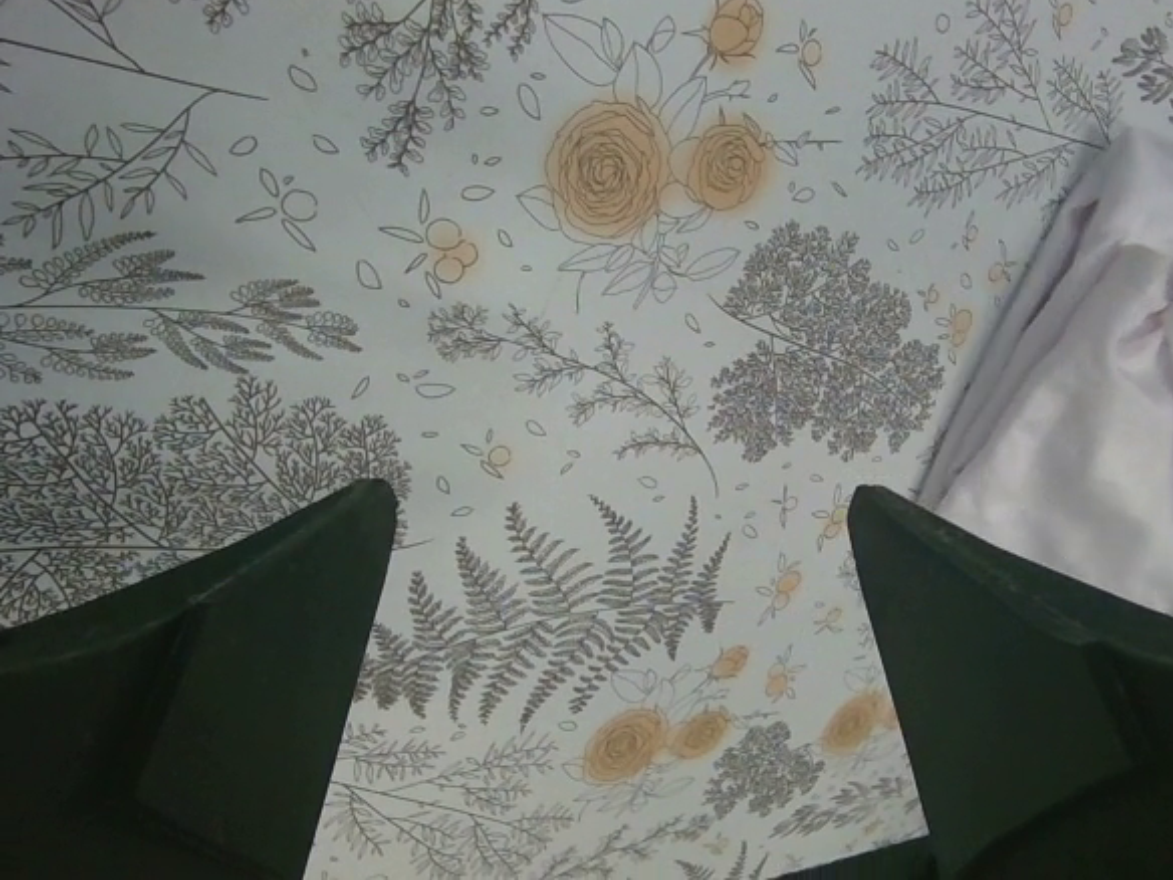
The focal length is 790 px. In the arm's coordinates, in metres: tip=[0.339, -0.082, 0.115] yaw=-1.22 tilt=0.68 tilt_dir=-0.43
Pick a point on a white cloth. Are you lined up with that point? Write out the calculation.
White cloth: pixel (1113, 449)
Where the gripper would land if lowered straight down: (456, 349)
Error right in the image ≈ 0.276 m
Error up in the image ≈ -0.079 m
Image right, in the arm's axes = (cos(yaw), sin(yaw)) = (cos(-1.22), sin(-1.22)) = (0.344, -0.939)
Image up, in the arm's axes = (-sin(yaw), cos(yaw)) = (0.939, 0.344)
Move = error right · image right + error up · image up = 0.276 · (0.344, -0.939) + (-0.079) · (0.939, 0.344) = (0.021, -0.286) m
Goal = tip + move = (0.339, -0.082) + (0.021, -0.286) = (0.360, -0.368) m
Distance to move = √(0.021² + (-0.286)²) = 0.287 m
Lined up (within 0.02 m)? 0.287 ≥ 0.02, so no
